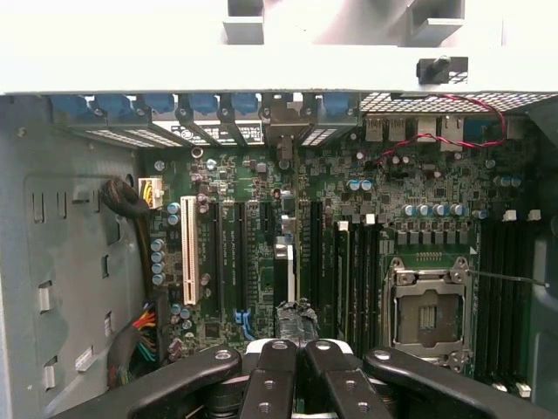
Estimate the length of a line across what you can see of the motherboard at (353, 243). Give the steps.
Actual size ≈ 31.7 cm
Opposite edges: (150, 228), (528, 256)
Size in the image = √((528 − 150)² + (256 − 228)²) = 379 px
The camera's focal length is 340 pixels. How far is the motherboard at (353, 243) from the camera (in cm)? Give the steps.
Depth = focal length × actual size / size in the image = 340 × 31.7 / 379 = 28.4 cm
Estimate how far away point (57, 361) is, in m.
0.17
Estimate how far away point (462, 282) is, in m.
0.29
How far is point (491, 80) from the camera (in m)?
0.13
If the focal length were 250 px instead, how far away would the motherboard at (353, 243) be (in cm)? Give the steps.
Depth = focal length × actual size / size in the image = 250 × 31.7 / 379 = 20.9 cm
